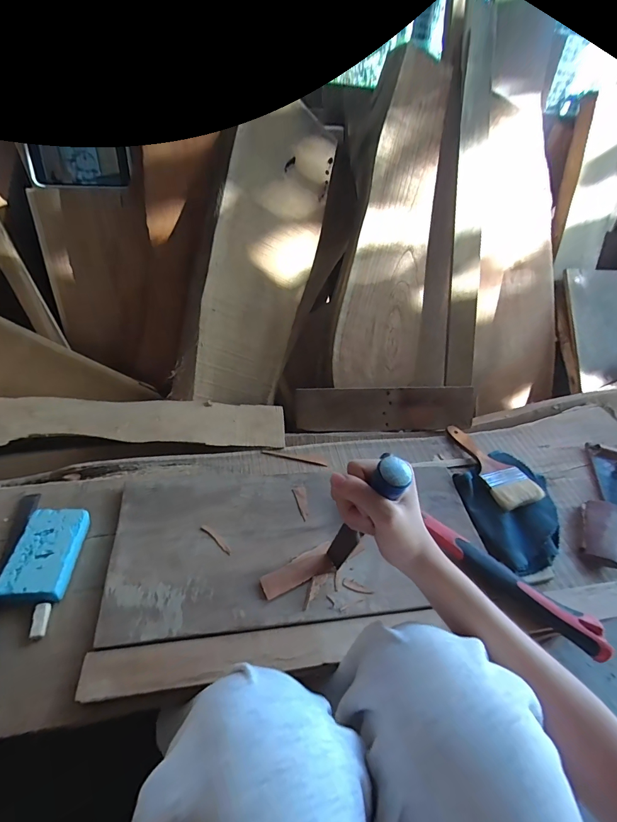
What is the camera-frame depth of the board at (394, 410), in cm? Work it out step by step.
Edges: (293, 411), (475, 408)
Real span parallel to the image plane ≈ 35.2 cm
Span in the image = √((475 - 293)² + (411 - 408)²) = 182 px
Focal length ≈ 360 px
Distance = focal length · real span / span in the image = 360 · 35.2 / 182 = 69.6 cm
